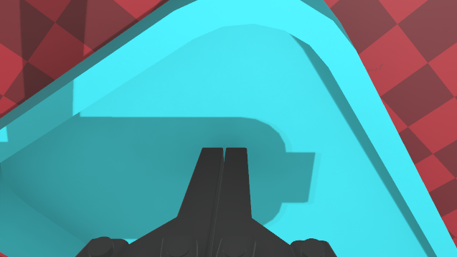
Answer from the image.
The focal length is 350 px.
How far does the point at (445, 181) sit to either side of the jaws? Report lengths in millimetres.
73 millimetres right.

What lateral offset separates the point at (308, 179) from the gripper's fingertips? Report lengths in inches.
1.0 inches right.

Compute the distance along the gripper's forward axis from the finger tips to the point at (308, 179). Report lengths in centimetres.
0.6 centimetres.

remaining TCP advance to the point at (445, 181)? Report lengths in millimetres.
10 millimetres.

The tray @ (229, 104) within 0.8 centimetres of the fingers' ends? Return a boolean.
False

